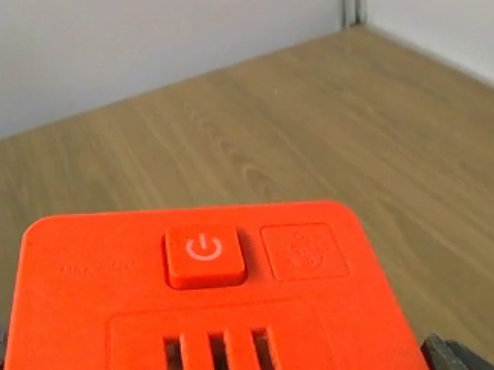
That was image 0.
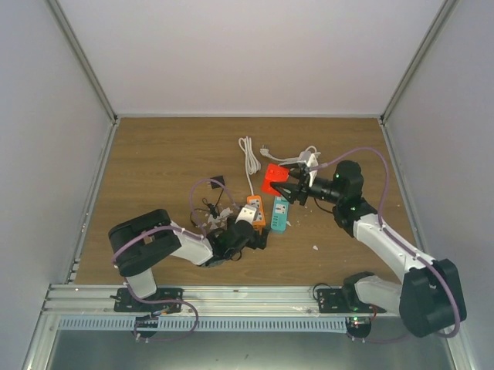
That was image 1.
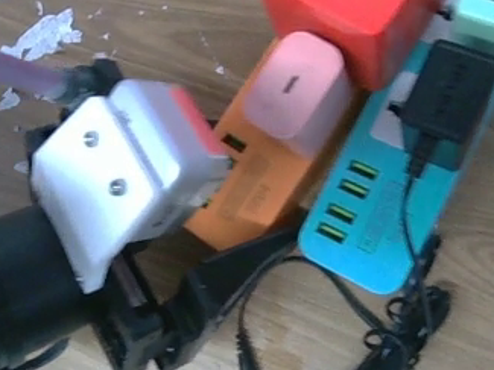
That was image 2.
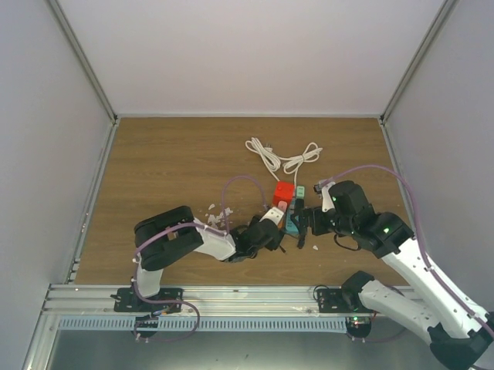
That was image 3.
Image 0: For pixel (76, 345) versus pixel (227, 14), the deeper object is pixel (227, 14).
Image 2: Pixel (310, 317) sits 290 mm from the camera.
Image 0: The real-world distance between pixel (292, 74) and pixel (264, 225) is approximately 652 mm.
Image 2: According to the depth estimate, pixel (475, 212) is 278 mm from the camera.
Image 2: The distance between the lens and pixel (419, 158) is 232 mm.
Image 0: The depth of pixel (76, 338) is 79 mm.
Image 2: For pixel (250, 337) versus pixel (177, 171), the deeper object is pixel (250, 337).
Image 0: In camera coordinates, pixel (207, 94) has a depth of 713 mm.
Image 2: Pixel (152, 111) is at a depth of 184 mm.
